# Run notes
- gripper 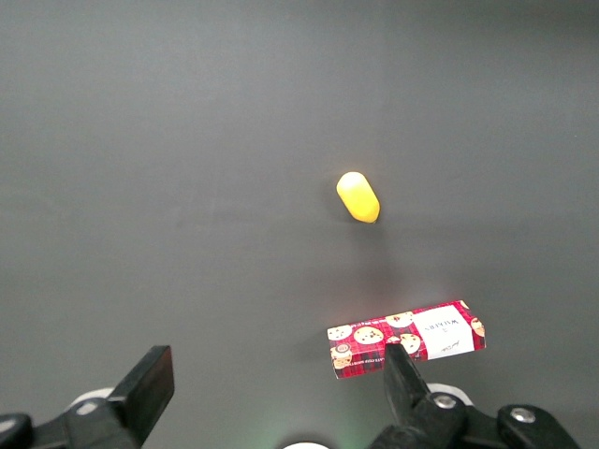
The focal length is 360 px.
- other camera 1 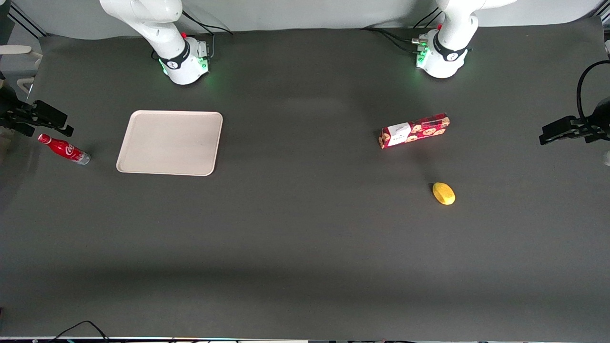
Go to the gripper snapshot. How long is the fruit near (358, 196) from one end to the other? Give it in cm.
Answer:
9
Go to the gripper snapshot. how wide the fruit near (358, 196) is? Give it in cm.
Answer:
5
